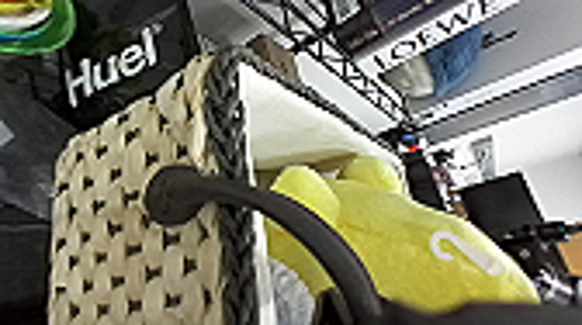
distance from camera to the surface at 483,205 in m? ~1.91 m
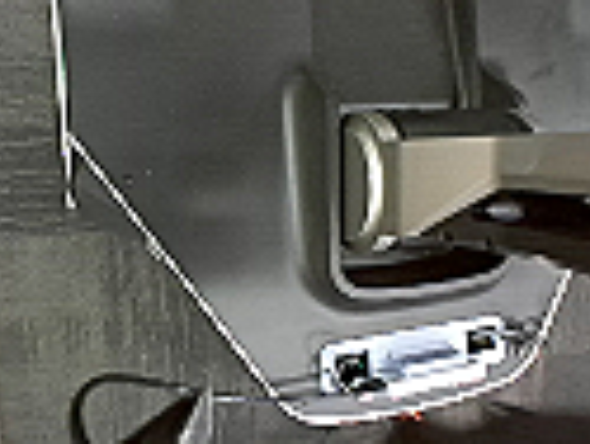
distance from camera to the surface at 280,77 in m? ~0.40 m
